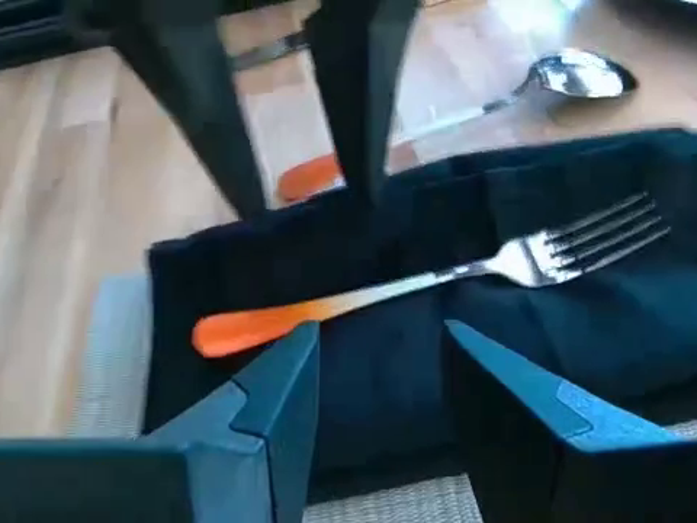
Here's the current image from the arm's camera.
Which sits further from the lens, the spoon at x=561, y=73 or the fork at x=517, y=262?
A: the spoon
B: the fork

A: the spoon

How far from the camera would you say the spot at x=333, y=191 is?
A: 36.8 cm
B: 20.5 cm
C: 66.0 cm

B: 20.5 cm

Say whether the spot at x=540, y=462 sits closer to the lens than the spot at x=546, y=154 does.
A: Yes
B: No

A: Yes

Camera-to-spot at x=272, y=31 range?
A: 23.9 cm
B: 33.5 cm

B: 33.5 cm

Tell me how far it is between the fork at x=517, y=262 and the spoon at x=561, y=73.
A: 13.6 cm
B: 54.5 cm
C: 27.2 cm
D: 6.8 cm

A: 13.6 cm

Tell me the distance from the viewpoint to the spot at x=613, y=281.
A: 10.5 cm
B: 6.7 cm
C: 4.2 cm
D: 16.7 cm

D: 16.7 cm

